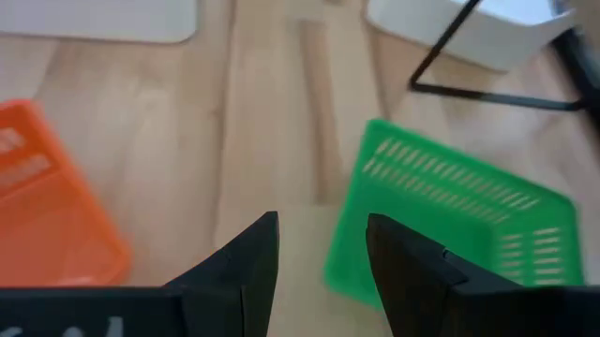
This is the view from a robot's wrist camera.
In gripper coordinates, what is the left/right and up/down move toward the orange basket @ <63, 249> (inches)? left: 6.0 in, then down: 2.1 in
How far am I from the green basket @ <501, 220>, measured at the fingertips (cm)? 19.1 cm
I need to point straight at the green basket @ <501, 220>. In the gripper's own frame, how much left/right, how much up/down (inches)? right: 5.7 in, then down: 2.4 in
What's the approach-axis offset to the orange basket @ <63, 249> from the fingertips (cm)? 5.8 cm
